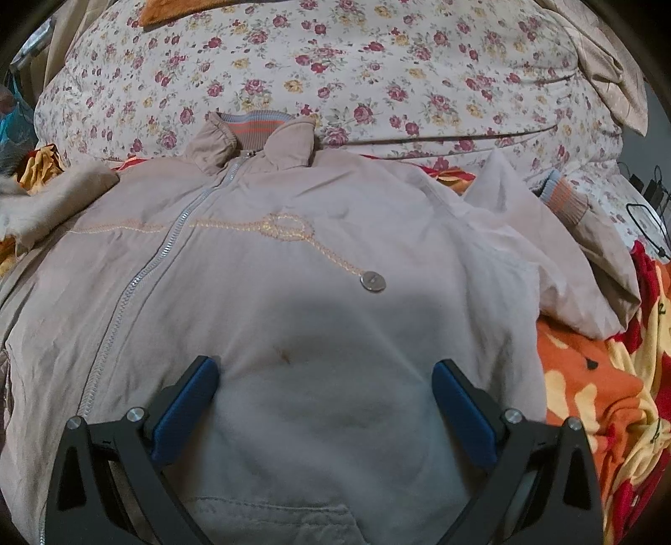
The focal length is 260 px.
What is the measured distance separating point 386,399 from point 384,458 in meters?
0.024

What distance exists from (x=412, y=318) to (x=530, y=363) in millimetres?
62

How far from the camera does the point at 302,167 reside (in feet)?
0.804

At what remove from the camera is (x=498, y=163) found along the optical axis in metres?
0.173

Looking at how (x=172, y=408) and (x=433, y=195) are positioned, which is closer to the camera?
(x=172, y=408)

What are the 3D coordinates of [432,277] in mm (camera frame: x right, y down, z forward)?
(61, -5, 138)

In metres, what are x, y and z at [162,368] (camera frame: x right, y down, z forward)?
(-0.073, 0.037, 0.095)

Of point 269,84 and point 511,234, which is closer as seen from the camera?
point 511,234

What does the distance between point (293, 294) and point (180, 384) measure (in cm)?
6.9

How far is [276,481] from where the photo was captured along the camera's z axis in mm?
70

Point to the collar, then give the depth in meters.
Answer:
(252,134), 0.281 meters

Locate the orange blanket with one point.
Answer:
(596,377)

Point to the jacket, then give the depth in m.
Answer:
(319, 260), 0.147 m

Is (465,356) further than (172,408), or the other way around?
(465,356)

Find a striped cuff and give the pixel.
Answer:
[564, 197]

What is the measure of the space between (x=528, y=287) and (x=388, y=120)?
11.48 inches

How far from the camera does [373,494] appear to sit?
6.8 centimetres

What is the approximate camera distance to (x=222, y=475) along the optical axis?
0.069 m

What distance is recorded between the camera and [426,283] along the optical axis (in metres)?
0.136

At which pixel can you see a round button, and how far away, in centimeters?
(372, 280), 13.9 centimeters

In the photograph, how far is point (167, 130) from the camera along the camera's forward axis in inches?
11.55

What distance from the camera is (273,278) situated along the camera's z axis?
135 mm

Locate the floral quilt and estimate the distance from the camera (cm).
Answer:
(378, 71), 26.3 cm
